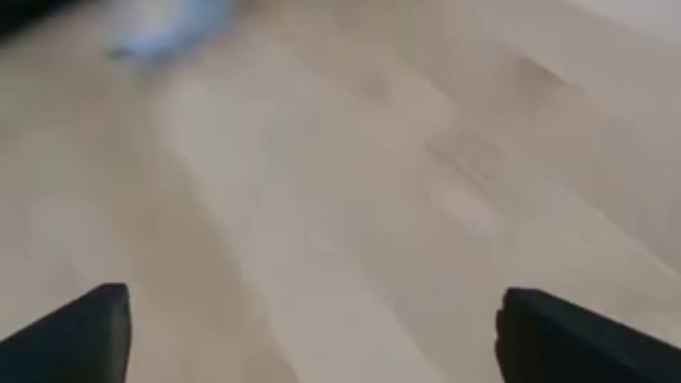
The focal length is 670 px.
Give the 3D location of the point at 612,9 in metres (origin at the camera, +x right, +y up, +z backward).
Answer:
(0.135, 0.092, -0.358)

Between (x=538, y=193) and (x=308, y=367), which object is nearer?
(x=308, y=367)

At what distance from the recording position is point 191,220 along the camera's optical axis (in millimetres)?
329

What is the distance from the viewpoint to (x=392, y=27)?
1.322ft

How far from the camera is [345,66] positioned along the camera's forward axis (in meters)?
0.39

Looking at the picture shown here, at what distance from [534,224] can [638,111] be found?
0.07 metres

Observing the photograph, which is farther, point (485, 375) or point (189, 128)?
point (189, 128)

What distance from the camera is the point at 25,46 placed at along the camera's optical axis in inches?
20.47

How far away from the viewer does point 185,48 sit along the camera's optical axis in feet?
1.48

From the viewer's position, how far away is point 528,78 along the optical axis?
0.34 metres

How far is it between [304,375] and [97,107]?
0.26 metres

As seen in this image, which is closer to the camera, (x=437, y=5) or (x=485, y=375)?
(x=485, y=375)

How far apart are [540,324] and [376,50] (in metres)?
0.31

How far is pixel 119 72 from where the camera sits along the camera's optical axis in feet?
1.48

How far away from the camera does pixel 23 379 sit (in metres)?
0.07

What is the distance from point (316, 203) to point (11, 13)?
1.263 ft

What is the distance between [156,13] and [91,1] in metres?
0.13

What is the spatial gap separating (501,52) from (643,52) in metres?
0.06

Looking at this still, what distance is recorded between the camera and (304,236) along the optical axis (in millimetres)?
303

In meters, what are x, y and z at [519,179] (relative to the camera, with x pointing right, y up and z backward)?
(0.075, 0.005, -0.296)

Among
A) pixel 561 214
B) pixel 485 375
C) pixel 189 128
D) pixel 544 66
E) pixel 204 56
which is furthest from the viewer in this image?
pixel 204 56

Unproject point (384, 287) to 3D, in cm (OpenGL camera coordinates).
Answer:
(1.7, -3.9, -27.4)

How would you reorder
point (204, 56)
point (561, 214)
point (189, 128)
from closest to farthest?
1. point (561, 214)
2. point (189, 128)
3. point (204, 56)
